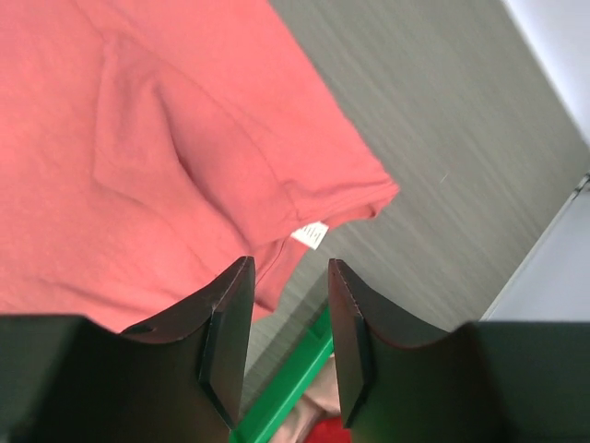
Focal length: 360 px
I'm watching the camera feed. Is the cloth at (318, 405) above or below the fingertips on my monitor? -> below
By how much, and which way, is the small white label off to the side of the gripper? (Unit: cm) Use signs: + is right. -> 1.6
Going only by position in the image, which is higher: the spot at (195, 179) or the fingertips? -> the spot at (195, 179)
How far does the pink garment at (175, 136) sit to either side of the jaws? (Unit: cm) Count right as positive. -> -10.5
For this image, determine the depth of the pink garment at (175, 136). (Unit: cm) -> 31.8
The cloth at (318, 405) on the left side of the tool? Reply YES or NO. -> NO
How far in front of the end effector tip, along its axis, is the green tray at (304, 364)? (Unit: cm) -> 2.9
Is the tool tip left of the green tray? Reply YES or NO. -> YES
